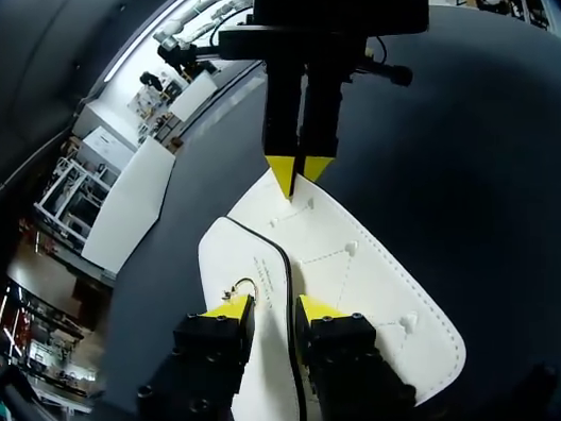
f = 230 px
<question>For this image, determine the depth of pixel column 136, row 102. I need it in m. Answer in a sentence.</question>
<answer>From the lens, pixel column 136, row 102 is about 4.164 meters away.</answer>
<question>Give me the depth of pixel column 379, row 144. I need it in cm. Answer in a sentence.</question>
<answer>The camera sees pixel column 379, row 144 at a depth of 21.1 centimeters.</answer>
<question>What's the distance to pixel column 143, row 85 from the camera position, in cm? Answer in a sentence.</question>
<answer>Seen from the camera, pixel column 143, row 85 lies at a depth of 399.6 centimeters.</answer>
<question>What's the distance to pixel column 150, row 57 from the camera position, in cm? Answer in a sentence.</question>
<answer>From the lens, pixel column 150, row 57 is about 365.7 centimeters away.</answer>
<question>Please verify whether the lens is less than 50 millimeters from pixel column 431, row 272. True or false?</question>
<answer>false</answer>
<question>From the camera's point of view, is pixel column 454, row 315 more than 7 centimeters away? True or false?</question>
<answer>true</answer>
